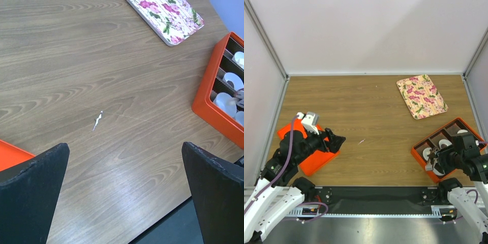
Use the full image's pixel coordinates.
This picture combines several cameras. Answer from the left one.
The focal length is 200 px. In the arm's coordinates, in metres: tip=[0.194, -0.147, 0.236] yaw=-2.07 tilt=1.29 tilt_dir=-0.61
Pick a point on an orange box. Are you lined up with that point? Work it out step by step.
Orange box: at (221, 119)
Spot straight below the gripper: (78, 180)
Gap right in the image ≈ 0.328 m
Gap up in the image ≈ 0.153 m
Image right, in the arm's axes = (cos(yaw), sin(yaw)) = (cos(-2.07), sin(-2.07)) = (-0.479, -0.878)
Image up, in the arm's axes = (-sin(yaw), cos(yaw)) = (0.878, -0.479)
Move = gap right × image right + gap up × image up = 0.328 × (-0.479, -0.878) + 0.153 × (0.878, -0.479) = (-0.023, -0.361) m
Goal = tip + move = (0.194, -0.147) + (-0.023, -0.361) = (0.171, -0.508) m
Distance to move = √((-0.023)² + (-0.361)²) = 0.362 m
Lined up (within 0.02 m)? 0.362 ≥ 0.02, so no
